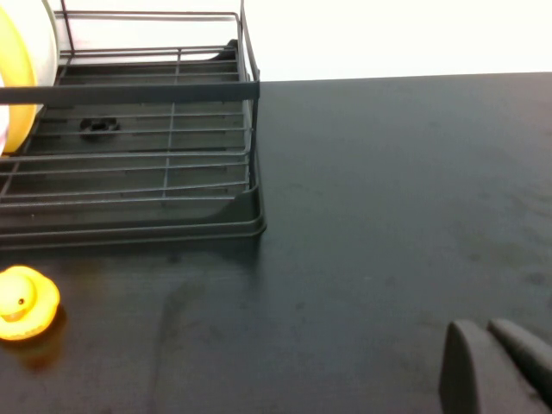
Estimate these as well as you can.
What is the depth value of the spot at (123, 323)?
The depth is 36.0 cm.
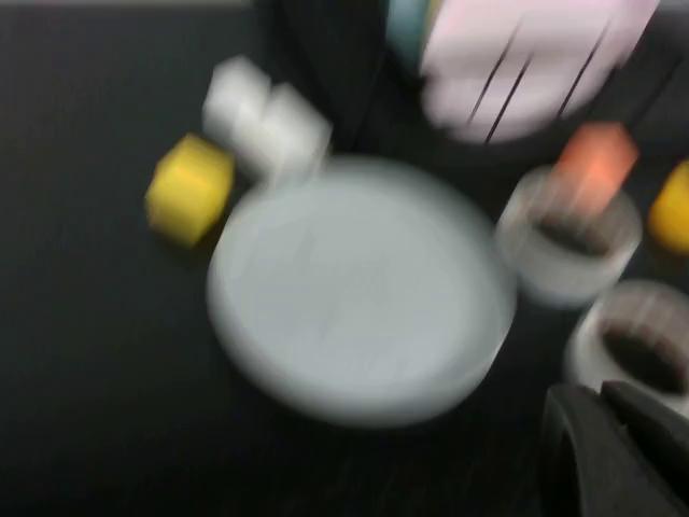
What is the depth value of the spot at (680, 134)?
The depth is 60.4 cm.
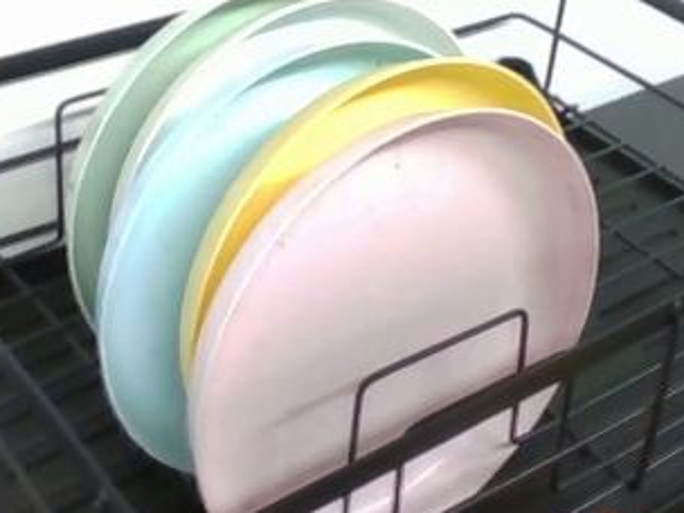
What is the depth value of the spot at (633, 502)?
The depth is 58.8 cm.
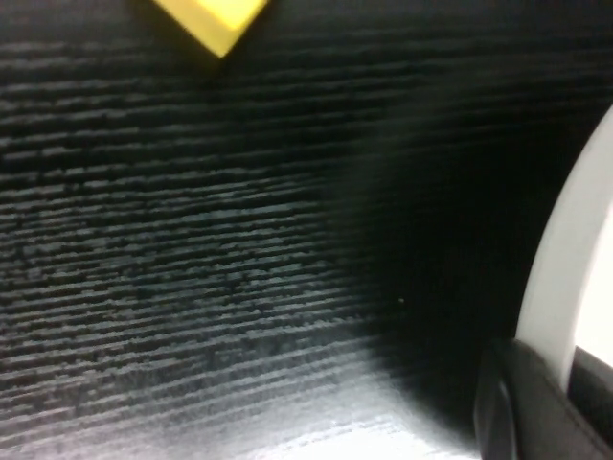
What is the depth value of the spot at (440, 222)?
The depth is 19.8 cm.
